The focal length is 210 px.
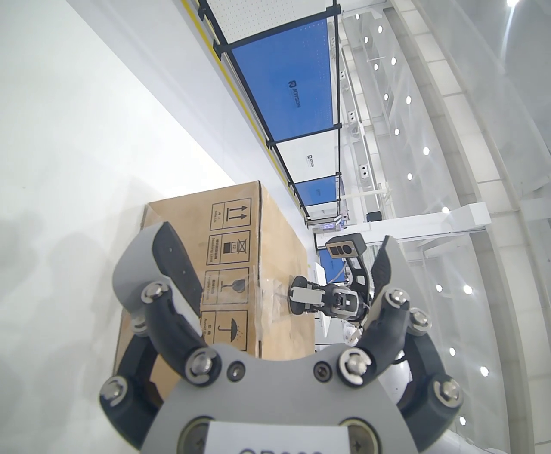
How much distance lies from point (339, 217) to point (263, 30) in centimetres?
503.6

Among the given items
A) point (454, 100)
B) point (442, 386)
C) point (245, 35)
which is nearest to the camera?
point (442, 386)

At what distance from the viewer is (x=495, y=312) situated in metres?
5.240

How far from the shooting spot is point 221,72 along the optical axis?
1.911m

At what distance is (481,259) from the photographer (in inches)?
230.66

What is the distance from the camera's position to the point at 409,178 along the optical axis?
26.222ft

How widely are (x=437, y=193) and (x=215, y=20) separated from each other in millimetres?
8346

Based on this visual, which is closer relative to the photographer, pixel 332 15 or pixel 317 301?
pixel 317 301

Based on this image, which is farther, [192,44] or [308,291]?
[192,44]

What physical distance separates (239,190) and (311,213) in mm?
5909

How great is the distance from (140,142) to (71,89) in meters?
0.087

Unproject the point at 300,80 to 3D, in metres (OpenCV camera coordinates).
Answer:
(0.217, -1.626, 2.226)

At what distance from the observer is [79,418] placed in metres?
0.159

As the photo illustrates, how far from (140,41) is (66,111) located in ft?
4.247

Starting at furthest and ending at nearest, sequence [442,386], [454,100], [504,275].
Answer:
1. [454,100]
2. [504,275]
3. [442,386]

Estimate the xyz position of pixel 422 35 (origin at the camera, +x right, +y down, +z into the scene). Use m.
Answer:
(5.402, -7.398, 7.147)

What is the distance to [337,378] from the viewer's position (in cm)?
5.9

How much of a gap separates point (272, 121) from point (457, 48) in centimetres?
816.8

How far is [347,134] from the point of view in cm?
789.7

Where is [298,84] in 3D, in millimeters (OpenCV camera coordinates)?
(192, -1613, 2271)

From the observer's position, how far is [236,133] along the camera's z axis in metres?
2.114

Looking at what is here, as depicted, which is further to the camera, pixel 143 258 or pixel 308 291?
pixel 308 291

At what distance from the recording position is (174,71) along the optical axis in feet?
4.105
